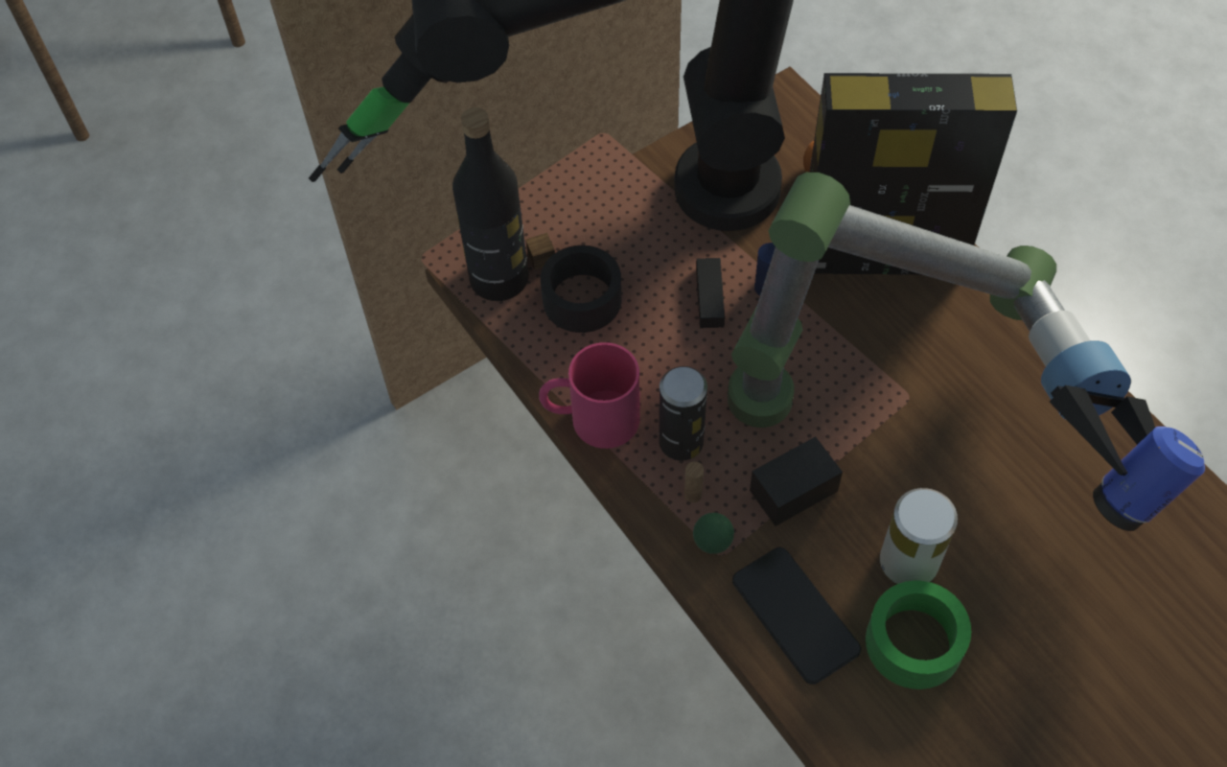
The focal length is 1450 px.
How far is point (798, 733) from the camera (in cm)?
153.7
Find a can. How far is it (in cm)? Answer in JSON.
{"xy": [917, 536], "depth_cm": 151.9}
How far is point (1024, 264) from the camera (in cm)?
166.0
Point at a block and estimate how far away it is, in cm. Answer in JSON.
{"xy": [795, 480], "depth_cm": 163.7}
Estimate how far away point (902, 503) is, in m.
1.54
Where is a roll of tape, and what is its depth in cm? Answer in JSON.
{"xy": [575, 267], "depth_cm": 183.3}
